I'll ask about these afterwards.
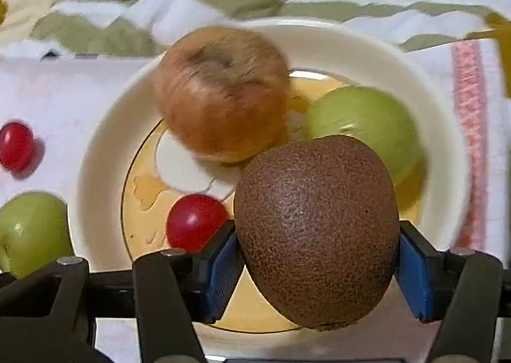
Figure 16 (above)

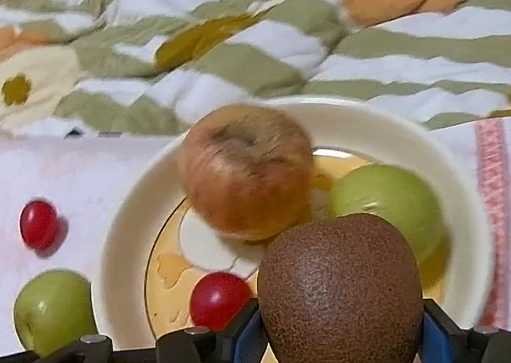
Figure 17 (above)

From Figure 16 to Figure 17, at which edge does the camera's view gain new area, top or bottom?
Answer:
top
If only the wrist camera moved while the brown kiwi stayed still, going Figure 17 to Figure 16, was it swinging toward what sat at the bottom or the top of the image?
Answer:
the bottom
